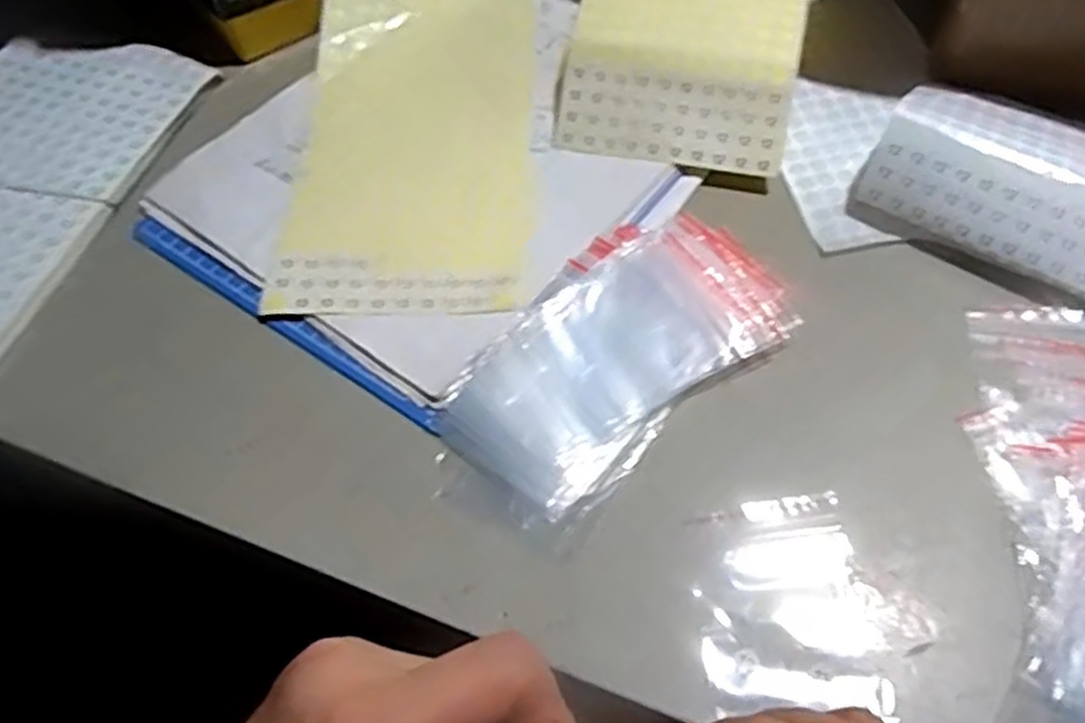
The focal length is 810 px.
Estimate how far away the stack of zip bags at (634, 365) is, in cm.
37.0
